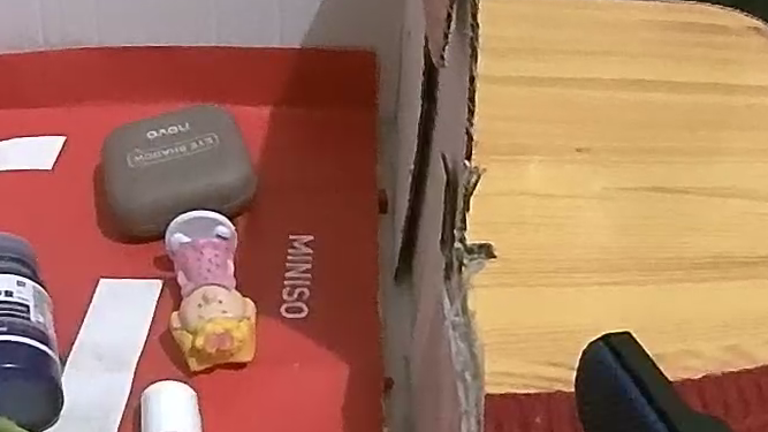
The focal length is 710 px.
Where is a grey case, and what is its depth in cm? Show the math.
Pixel: (175, 161)
Opposite edges: (103, 193), (246, 149)
Size in pixels = √((246 - 103)² + (193 - 149)²) = 150 px
Actual size ≈ 4.8 cm
Distance = focal length · actual size / size in pixels = 710 · 4.8 / 150 = 22.7 cm
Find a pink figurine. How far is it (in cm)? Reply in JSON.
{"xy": [214, 323], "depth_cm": 16.9}
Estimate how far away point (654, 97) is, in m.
0.30
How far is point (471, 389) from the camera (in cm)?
11.2
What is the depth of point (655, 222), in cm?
22.8
